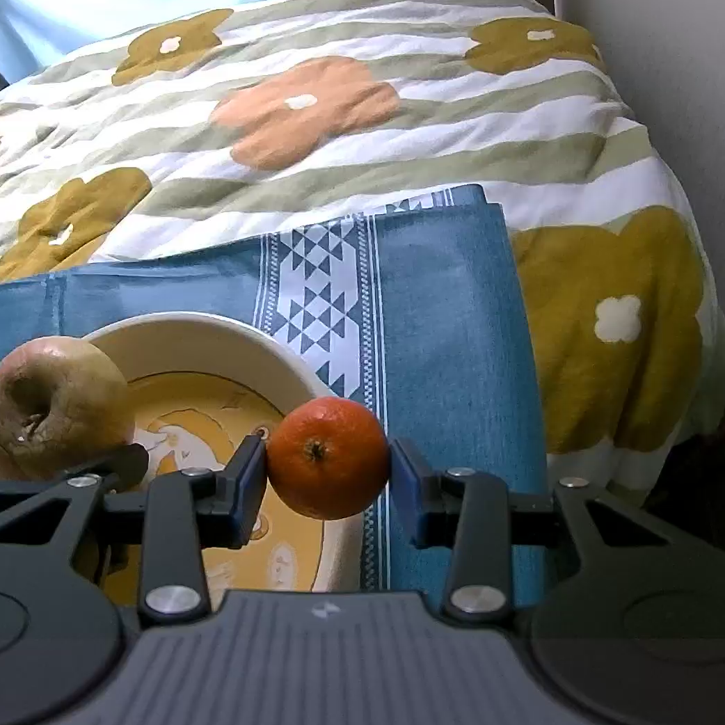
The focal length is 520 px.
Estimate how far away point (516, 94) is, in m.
0.641
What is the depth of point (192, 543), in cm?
7.2
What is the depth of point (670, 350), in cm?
41.6
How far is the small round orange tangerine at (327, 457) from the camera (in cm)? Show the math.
Real size ≈ 3.3 cm
Edges: (324, 397), (332, 519)
Size in the image = √((332 − 324)² + (519 − 397)²) = 122 px
Depth = focal length × real size / size in the image = 520 × 3.3 / 122 = 14.1 cm
